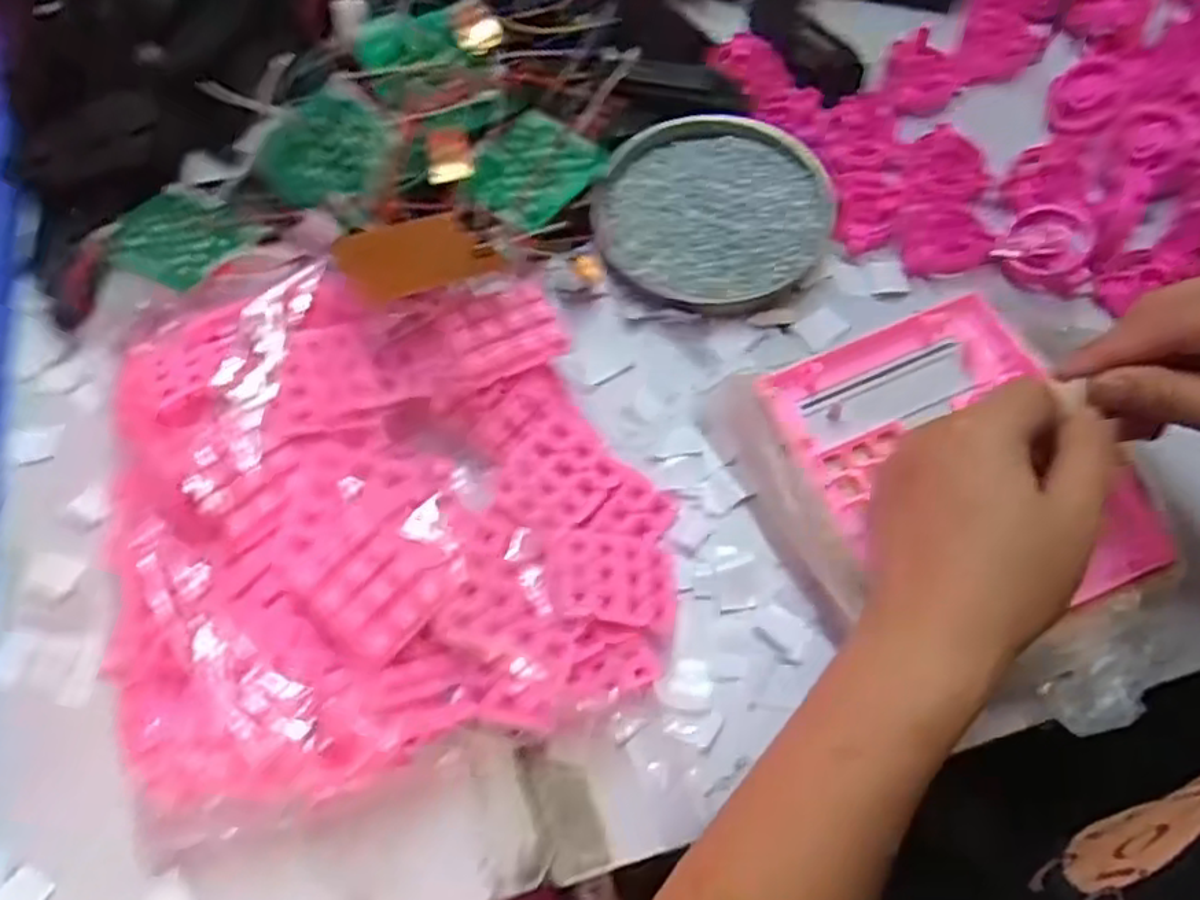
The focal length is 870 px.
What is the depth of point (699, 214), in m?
0.510
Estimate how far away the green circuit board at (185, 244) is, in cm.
48.0
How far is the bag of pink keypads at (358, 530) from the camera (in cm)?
42.0
